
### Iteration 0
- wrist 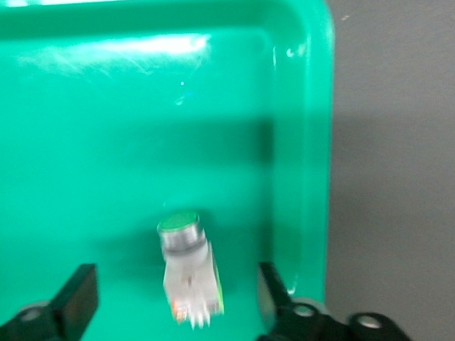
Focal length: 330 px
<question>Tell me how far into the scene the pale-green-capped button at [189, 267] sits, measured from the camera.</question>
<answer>The camera is 19.0 cm from the pale-green-capped button at [189, 267].</answer>

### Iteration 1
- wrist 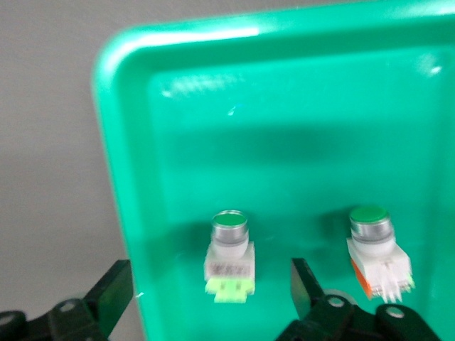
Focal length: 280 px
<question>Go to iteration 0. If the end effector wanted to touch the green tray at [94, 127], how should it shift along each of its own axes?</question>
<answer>You'd move 5.3 cm left, 8.1 cm up and 4.4 cm forward.</answer>
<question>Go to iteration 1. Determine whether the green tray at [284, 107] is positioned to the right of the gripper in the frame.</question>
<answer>yes</answer>
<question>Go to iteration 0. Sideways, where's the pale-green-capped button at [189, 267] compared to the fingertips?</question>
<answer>Around 0.5 cm right.</answer>
